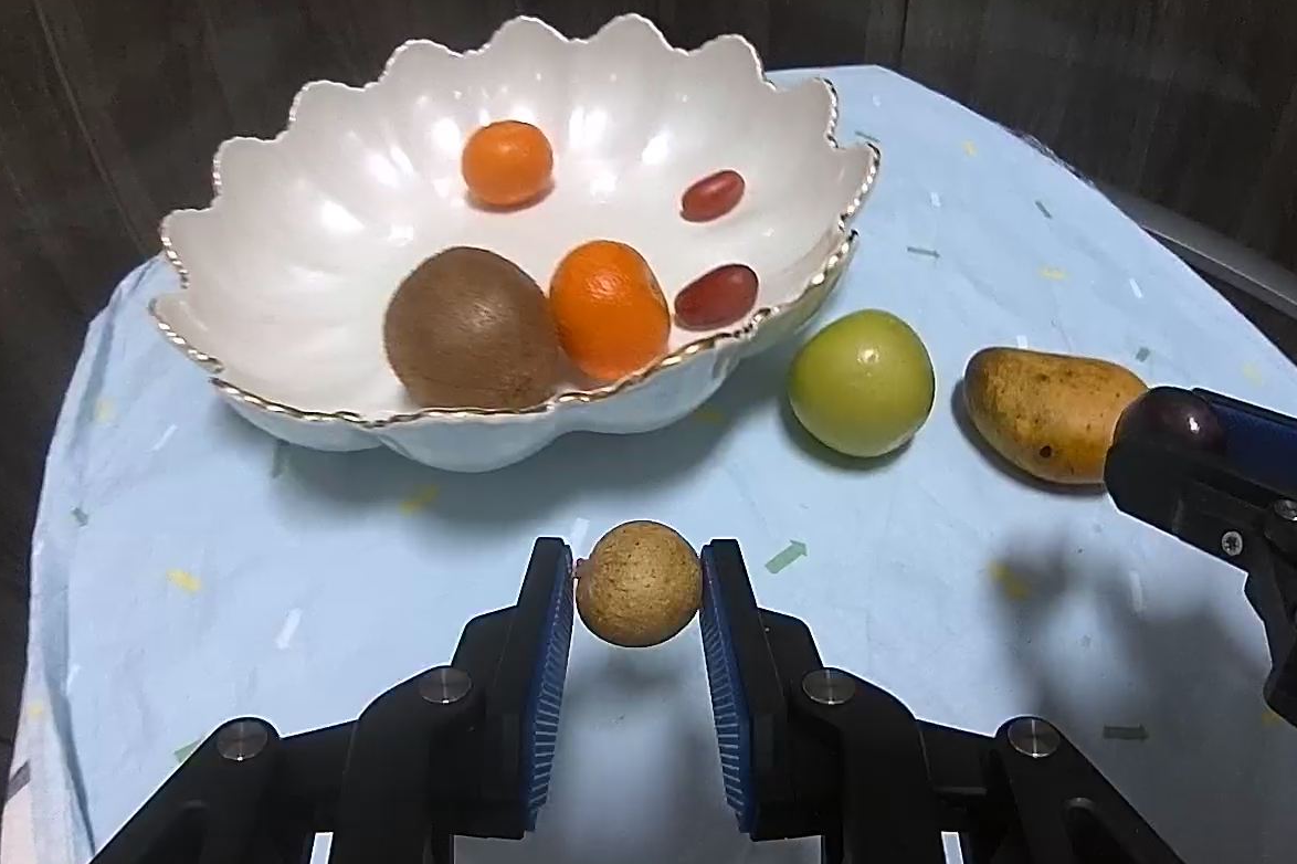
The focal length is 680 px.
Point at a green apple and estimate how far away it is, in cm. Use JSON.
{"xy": [861, 380], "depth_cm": 19.4}
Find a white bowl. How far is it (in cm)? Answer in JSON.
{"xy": [320, 216], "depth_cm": 29.5}
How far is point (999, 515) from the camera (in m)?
0.197
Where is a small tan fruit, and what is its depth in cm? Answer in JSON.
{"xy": [640, 585], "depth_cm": 10.9}
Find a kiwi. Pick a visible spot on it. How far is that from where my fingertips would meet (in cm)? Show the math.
Where the fingertips would meet: at (633, 564), depth ~ 13.1 cm
Kiwi: at (467, 326), depth ~ 18.8 cm
Forward = object depth - fingertip depth = 18.8 - 13.1 = 5.7 cm
Right of the fingertips ~ -4.7 cm
Down from the fingertips ~ -5.2 cm
Total distance = sqrt(forward**2 + right**2 + down**2) = sqrt(5.7**2 + (-4.7)**2 + (-5.2)**2) = 9.0 cm
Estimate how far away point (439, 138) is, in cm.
33.1
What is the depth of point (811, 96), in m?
0.270
